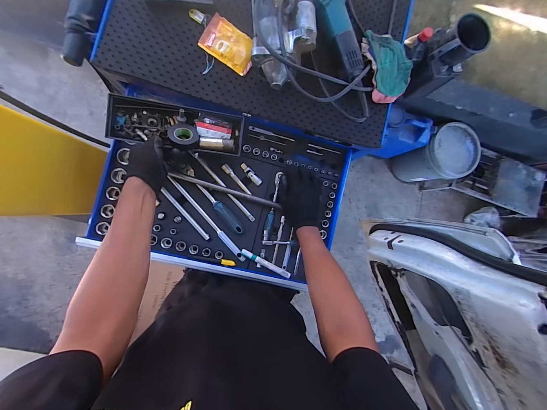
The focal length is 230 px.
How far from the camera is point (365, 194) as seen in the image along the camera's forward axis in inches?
64.76

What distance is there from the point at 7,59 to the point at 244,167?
1.793 metres

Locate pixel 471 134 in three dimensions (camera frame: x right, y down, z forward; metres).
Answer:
(1.045, -0.369, 1.214)

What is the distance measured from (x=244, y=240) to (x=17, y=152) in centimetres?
47.0

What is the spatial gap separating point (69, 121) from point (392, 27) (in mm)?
1628

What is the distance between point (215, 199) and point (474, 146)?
1451 millimetres

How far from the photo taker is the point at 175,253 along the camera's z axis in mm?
561

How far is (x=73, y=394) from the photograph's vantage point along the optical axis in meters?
0.223

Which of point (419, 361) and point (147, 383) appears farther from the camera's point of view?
point (419, 361)

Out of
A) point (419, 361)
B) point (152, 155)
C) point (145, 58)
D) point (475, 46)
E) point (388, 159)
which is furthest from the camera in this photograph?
point (388, 159)

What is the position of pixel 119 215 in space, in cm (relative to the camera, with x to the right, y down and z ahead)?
(-26.4, 1.8, 39.4)

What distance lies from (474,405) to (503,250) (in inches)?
17.05

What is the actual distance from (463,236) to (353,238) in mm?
1088

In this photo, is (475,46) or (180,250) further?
(475,46)

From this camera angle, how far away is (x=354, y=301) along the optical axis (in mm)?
388

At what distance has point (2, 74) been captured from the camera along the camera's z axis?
1251 mm

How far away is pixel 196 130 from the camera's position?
1.719 ft

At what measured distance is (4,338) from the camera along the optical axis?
1.156 m

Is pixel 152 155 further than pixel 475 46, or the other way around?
pixel 475 46

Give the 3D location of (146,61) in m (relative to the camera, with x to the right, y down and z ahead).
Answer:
(-0.274, -0.311, 0.497)

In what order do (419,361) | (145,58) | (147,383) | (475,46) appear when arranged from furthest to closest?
(475,46) > (419,361) > (145,58) > (147,383)

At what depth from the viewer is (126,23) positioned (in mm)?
498

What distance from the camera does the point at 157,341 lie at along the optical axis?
0.355 m
